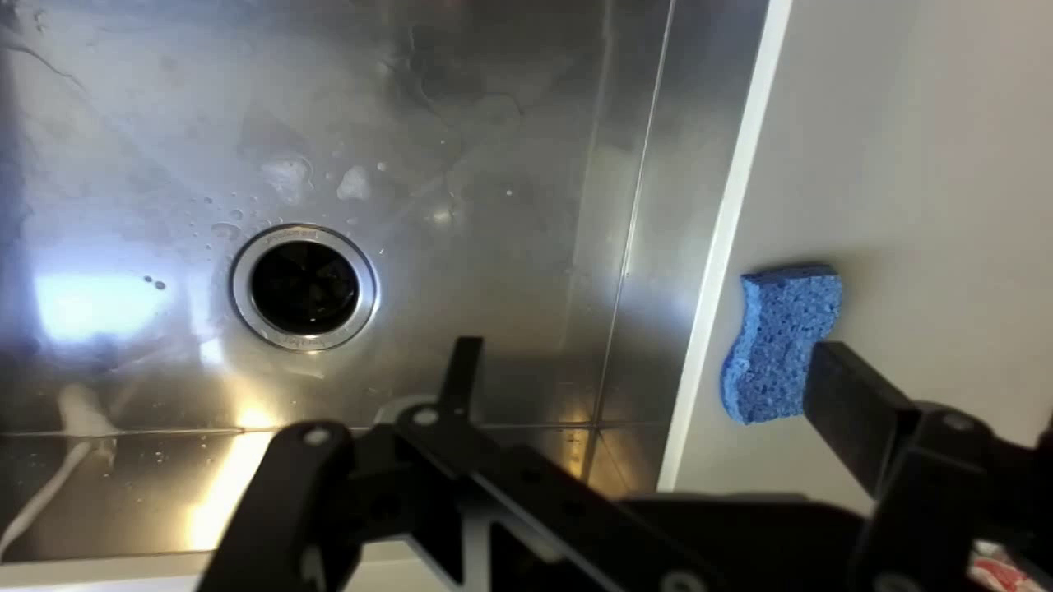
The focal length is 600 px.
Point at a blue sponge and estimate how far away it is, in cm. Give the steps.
Position in the image: (795, 293)
Opposite edges: (764, 420), (796, 267)
Span in the image = sqrt((796 - 764)^2 + (420 - 267)^2) = 156 px
Physical span ≈ 10.4 cm
Depth = focal length * physical span / span in the image = 600 * 10.4 / 156 = 40.0 cm
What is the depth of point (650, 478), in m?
0.493
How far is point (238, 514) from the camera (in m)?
0.089
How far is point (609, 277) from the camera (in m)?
0.570
